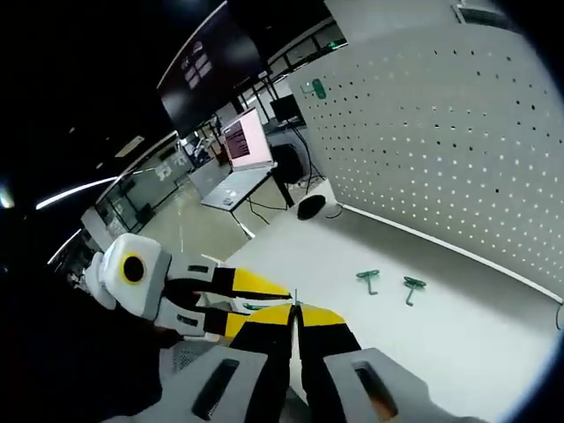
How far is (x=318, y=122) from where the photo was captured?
1.200ft

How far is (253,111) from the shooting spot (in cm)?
60.4

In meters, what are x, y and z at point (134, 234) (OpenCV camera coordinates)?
(-0.143, 0.017, 0.121)

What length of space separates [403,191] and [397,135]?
113 millimetres

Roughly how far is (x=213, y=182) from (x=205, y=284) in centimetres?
425.6

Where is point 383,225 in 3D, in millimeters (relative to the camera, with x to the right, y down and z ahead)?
(209, 21, 396)

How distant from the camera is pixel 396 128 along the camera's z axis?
23.5 cm

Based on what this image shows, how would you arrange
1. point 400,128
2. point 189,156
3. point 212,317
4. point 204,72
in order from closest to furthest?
1. point 212,317
2. point 400,128
3. point 204,72
4. point 189,156

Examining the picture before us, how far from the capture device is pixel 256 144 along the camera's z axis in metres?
0.69

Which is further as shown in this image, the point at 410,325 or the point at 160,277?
the point at 410,325

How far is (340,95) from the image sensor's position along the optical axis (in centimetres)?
27.2

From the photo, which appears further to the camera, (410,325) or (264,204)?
(264,204)

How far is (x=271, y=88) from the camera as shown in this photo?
3979 millimetres

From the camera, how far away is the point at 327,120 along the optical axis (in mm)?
343

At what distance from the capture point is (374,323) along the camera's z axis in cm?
24.2

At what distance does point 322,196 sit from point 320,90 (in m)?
0.33

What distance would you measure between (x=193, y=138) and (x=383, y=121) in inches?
237.98
